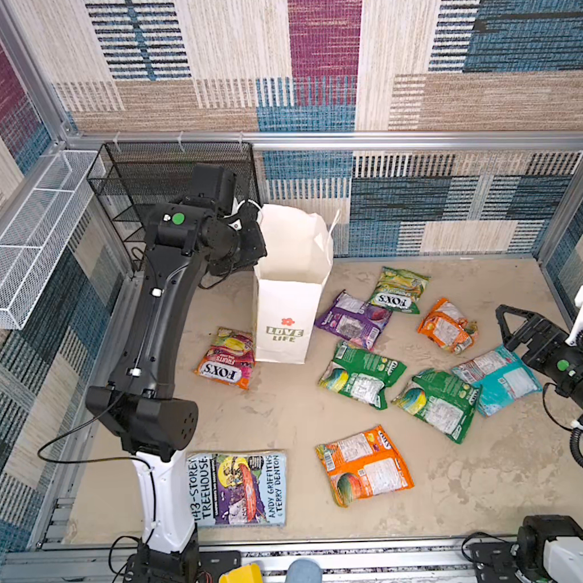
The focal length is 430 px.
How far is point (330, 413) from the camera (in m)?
0.948
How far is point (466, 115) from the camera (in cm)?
96.4
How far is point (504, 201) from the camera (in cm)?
115.6
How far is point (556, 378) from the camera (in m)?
0.597
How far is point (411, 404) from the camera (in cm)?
93.8
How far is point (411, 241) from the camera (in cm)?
125.4
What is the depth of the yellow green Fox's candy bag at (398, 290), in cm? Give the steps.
Endpoints: (377, 282), (419, 297)
Actual size ≈ 11.7 cm
Size in pixels = sqrt((419 - 377)^2 + (297 - 282)^2) = 45 px
Depth = focal length * actual size / size in pixels = 430 * 11.7 / 45 = 111.8 cm
